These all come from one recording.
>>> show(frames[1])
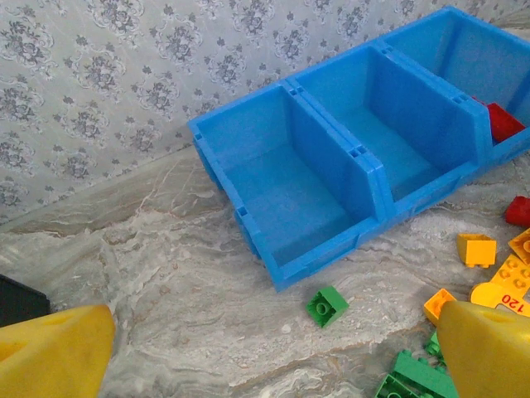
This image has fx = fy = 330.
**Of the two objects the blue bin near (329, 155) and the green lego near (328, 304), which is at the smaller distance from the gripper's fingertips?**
green lego

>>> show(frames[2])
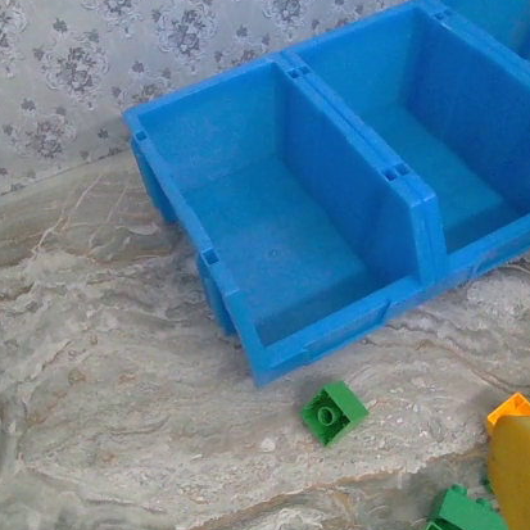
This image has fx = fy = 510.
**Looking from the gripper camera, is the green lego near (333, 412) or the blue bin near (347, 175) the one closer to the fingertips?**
green lego

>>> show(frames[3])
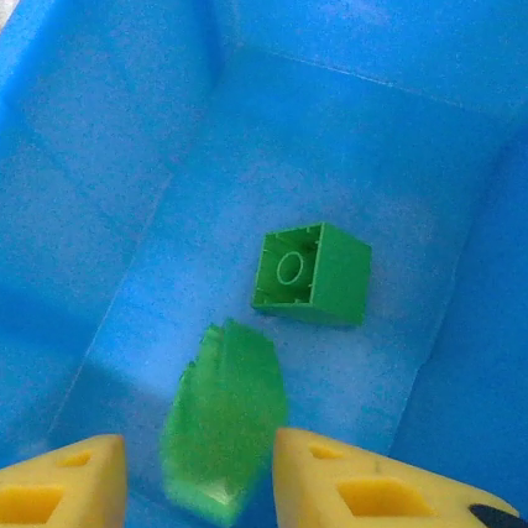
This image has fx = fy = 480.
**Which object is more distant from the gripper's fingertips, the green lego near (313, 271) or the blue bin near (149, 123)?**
blue bin

